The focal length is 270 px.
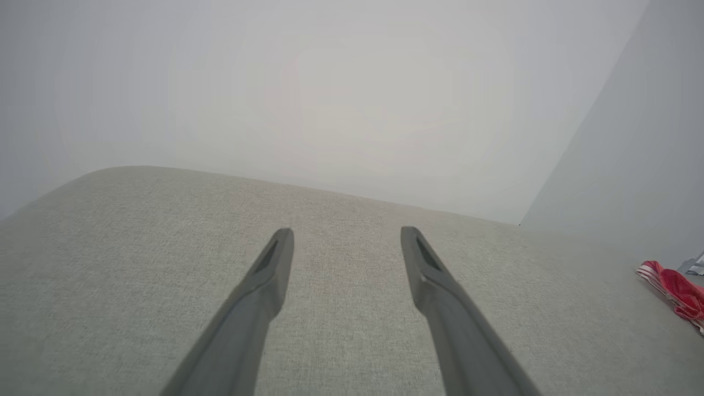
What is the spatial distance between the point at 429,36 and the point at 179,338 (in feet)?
2.091

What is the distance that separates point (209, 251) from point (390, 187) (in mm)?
504

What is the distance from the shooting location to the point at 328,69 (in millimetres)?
558

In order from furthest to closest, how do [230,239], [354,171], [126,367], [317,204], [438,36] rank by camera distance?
[354,171] → [438,36] → [317,204] → [230,239] → [126,367]

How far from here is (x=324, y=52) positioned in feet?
1.777

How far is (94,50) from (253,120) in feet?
1.073

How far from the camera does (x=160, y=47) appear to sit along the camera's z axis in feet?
1.663

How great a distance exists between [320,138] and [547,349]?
0.548m

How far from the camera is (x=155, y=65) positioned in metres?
0.521

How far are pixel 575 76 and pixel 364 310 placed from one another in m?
0.744

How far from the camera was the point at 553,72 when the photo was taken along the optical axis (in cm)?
60.2

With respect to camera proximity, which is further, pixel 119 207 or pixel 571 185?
pixel 571 185

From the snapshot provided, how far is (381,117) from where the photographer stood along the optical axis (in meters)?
0.616

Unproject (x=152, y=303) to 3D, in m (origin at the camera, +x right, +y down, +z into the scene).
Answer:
(-0.167, 0.079, 0.214)

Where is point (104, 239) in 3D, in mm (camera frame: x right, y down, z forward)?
(-258, 33, 265)

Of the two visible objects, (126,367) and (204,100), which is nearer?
(126,367)

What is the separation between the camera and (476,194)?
2.435ft

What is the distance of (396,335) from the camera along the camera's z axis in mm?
237

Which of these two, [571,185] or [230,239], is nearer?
[230,239]

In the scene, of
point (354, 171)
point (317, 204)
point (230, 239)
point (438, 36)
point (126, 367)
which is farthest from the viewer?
point (354, 171)

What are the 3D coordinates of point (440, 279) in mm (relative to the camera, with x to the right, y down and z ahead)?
(25, 21, 77)

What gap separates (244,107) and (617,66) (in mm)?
873

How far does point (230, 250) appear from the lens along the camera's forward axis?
0.924 feet
